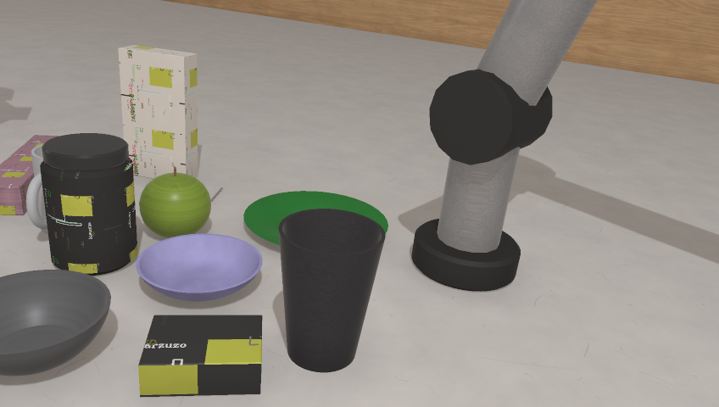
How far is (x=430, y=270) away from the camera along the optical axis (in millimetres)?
610

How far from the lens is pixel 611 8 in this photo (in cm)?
243.3

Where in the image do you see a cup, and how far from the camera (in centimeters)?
[327,284], 41.7 centimeters

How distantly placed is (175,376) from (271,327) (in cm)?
11.2

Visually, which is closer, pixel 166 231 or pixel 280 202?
pixel 166 231

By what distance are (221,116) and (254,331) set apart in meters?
0.76

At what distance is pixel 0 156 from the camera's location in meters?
0.82

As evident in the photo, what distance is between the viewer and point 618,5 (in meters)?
2.42

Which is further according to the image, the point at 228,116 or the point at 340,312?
the point at 228,116

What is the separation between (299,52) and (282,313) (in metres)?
1.61

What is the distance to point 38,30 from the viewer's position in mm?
1901

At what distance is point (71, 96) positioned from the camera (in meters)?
1.17

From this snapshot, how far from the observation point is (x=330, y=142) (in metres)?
1.05

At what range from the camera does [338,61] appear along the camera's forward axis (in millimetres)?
1923

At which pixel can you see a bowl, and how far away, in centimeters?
[199, 266], 58.5 centimeters

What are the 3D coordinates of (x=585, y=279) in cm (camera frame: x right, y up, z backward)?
(25.8, -8.7, -65.3)

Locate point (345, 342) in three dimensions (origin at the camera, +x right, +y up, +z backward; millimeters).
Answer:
(-11, -110, -451)

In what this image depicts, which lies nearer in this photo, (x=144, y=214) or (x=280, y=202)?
(x=144, y=214)

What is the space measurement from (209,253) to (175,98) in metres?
0.26
